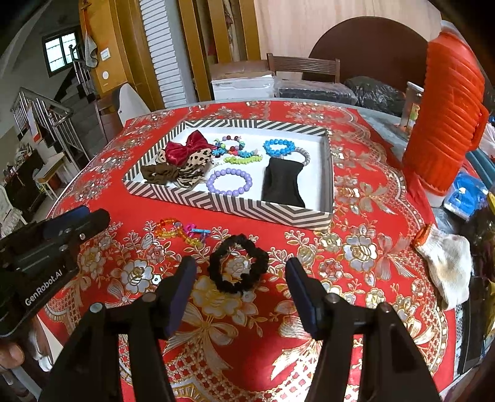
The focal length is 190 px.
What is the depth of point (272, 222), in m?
0.236
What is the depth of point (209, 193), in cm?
22.8
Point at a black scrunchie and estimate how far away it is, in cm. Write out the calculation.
Position in the image: (260, 265)
Endpoints: (217, 288), (254, 244)
Size in pixels = √((254 − 217)² + (288 − 244)²) = 57 px
Real size ≈ 6.3 cm
Depth = focal length × real size / size in pixels = 190 × 6.3 / 57 = 21.0 cm
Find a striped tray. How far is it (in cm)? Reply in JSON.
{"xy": [289, 215], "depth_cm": 21.1}
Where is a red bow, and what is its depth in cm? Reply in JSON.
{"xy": [178, 154], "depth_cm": 32.2}
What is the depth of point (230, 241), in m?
0.216
